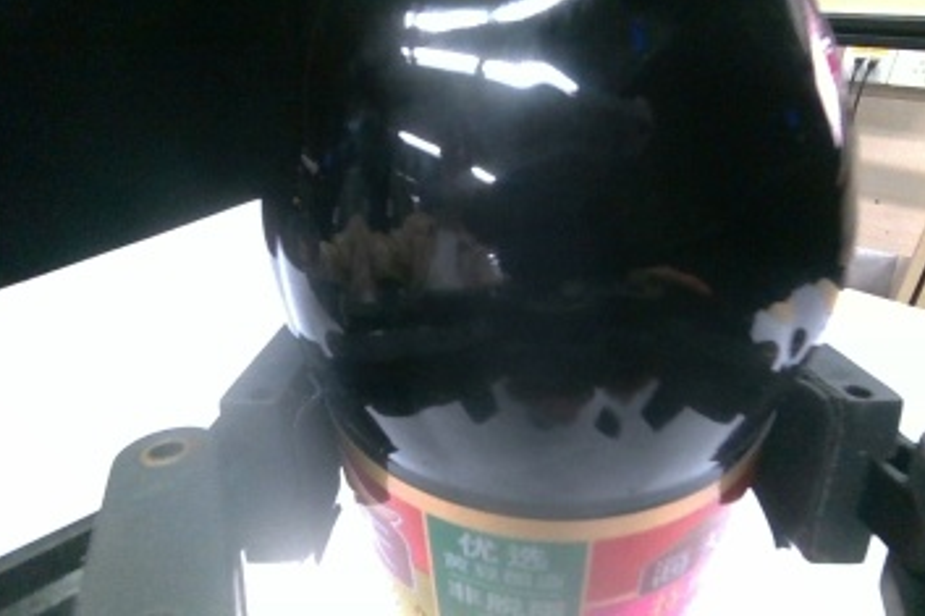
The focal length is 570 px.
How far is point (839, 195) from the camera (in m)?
0.051
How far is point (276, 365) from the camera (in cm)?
8.0
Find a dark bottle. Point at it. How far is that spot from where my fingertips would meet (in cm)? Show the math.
Where the fingertips would meet: at (523, 334), depth ≈ 11.2 cm
Dark bottle: at (559, 229), depth ≈ 4.6 cm
Forward = object depth - fingertip depth = 4.6 - 11.2 = -6.6 cm
Right of the fingertips ≈ -0.2 cm
Down from the fingertips ≈ -1.2 cm
Straight-line distance = √(forward² + right² + down²) = √((-6.6)² + (-0.2)² + (-1.2)²) = 6.7 cm
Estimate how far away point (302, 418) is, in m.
0.076
